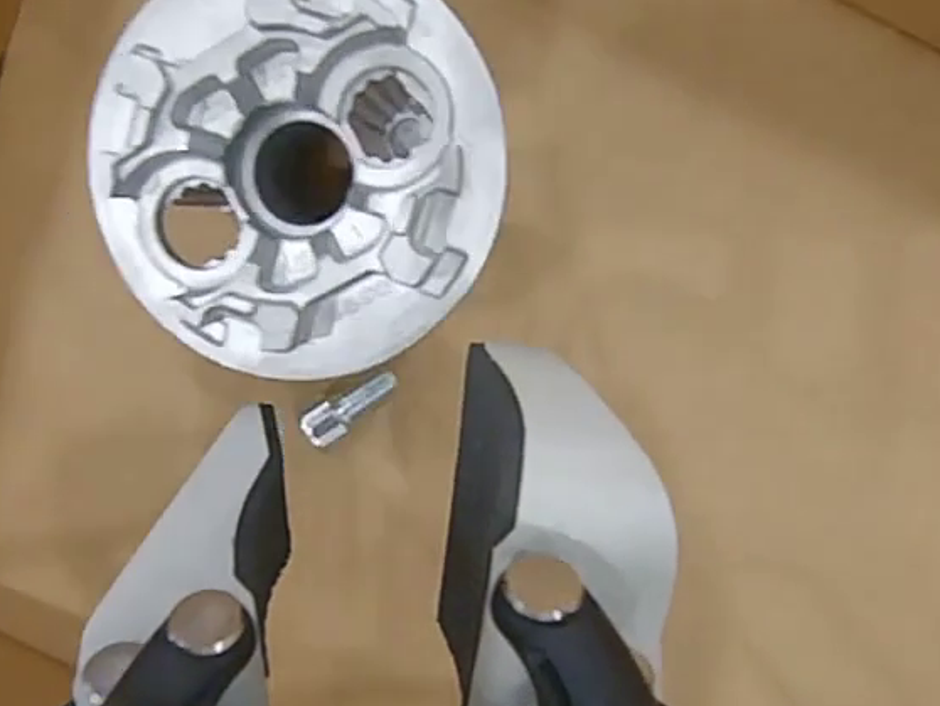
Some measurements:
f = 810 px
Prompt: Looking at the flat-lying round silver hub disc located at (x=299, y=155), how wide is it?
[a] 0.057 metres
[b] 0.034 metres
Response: [a] 0.057 metres

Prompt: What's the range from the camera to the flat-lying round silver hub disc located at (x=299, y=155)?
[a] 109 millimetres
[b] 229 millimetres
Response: [a] 109 millimetres

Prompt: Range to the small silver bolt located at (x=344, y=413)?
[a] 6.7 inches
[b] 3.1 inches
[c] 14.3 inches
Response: [a] 6.7 inches

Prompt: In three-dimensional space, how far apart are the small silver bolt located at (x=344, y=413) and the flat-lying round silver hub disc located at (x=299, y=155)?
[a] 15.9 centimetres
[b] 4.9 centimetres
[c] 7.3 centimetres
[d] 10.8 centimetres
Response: [c] 7.3 centimetres

